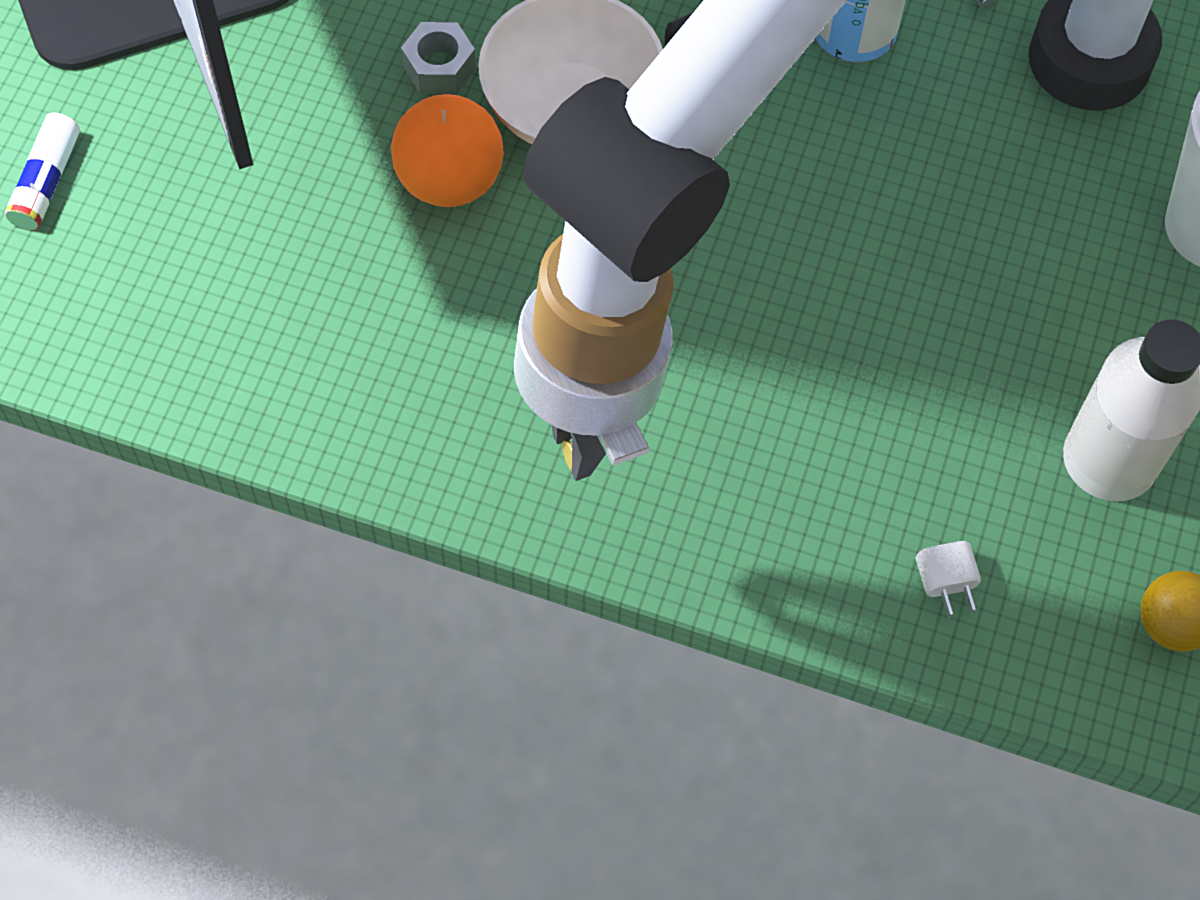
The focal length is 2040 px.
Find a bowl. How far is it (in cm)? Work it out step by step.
Pixel: (560, 56)
Edge pixels: (486, 96), (635, 12)
Size in pixels = sqrt((635 - 486)**2 + (96 - 12)**2) = 171 px
Physical size ~ 10.4 cm
Depth = focal length * physical size / size in pixels = 2040 * 10.4 / 171 = 124.1 cm
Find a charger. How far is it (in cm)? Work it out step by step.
Pixel: (949, 572)
Edge pixels: (925, 588), (978, 572)
Size in pixels = sqrt((978 - 925)**2 + (588 - 572)**2) = 55 px
Physical size ~ 3.0 cm
Depth = focal length * physical size / size in pixels = 2040 * 3.0 / 55 = 111.3 cm
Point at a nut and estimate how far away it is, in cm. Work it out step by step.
Pixel: (438, 42)
Edge pixels: (402, 58), (474, 58)
Size in pixels = 474 - 402 = 72 px
Physical size ~ 4.3 cm
Depth = focal length * physical size / size in pixels = 2040 * 4.3 / 72 = 121.8 cm
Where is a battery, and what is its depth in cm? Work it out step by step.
Pixel: (42, 171)
Edge pixels: (19, 226), (66, 116)
Size in pixels = sqrt((66 - 19)**2 + (226 - 116)**2) = 120 px
Physical size ~ 7.3 cm
Depth = focal length * physical size / size in pixels = 2040 * 7.3 / 120 = 124.1 cm
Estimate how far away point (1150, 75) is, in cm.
125.7
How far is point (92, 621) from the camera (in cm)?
196.6
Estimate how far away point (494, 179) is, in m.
1.19
